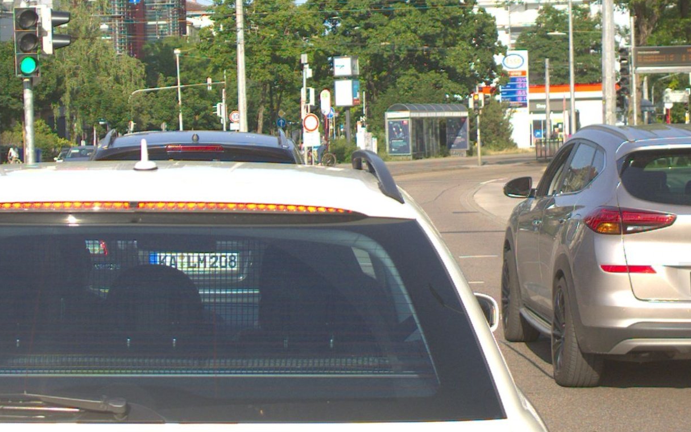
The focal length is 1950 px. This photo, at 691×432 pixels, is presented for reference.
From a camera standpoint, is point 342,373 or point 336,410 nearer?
point 336,410

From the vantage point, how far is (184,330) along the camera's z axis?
393cm

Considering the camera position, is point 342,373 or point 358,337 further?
point 342,373

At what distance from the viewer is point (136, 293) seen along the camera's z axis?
11.3 ft

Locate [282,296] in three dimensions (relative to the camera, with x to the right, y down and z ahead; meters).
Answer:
(-0.12, 0.15, 3.68)

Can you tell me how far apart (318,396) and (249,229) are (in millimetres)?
367

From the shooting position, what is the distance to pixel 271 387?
3554 mm

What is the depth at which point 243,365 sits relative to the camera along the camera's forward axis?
11.3ft

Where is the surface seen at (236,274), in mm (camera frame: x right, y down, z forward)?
(-206, 109, 3683)

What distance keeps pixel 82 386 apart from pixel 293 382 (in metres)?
0.60

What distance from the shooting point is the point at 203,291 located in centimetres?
373

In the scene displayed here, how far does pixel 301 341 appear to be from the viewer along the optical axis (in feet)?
11.6

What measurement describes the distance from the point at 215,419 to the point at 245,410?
55mm

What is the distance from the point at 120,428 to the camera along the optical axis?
3.31 m

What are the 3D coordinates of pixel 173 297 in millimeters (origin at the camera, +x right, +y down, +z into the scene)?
(-328, 155, 3722)

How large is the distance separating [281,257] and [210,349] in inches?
11.8

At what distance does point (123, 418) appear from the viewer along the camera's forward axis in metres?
3.31

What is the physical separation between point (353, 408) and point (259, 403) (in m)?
0.17

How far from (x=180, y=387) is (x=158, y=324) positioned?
0.14 meters

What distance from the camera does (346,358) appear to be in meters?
3.63
